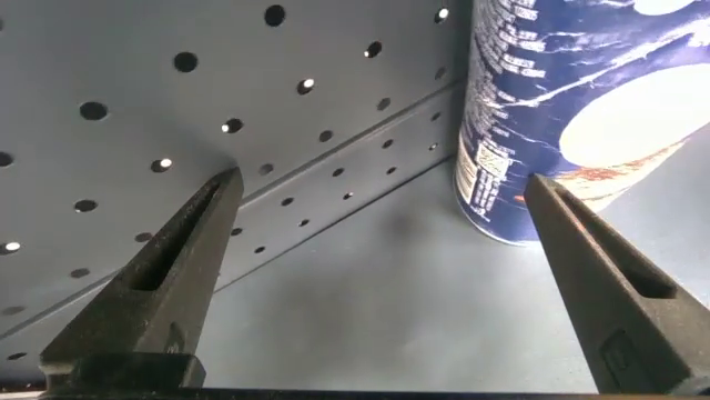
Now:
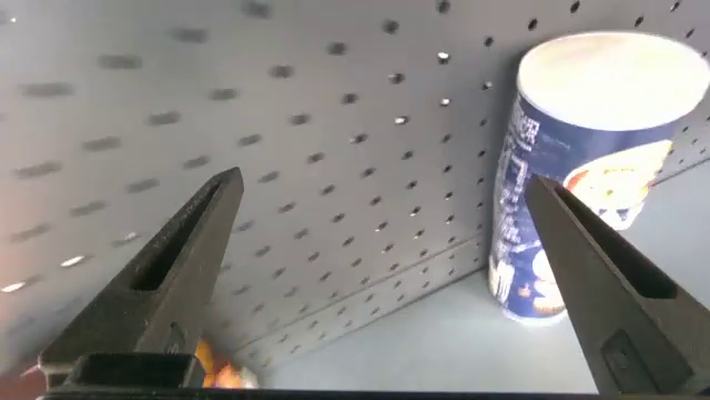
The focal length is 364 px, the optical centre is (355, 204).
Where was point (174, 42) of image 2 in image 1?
out of view
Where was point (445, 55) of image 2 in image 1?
out of view
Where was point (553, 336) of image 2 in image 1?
hidden
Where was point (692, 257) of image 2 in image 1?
out of view
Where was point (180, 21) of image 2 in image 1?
out of view
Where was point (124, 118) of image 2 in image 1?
out of view
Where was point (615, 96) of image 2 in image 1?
out of view
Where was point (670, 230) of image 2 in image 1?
out of view
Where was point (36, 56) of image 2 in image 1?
out of view
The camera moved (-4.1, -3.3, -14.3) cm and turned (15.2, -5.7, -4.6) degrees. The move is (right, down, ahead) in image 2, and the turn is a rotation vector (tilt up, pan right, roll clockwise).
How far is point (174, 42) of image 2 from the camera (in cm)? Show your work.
In image 1: out of view, so can't triangulate
Depth ≈ 12.7 cm
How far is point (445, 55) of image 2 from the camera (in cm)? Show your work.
In image 1: out of view, so can't triangulate
Depth ≈ 17.6 cm
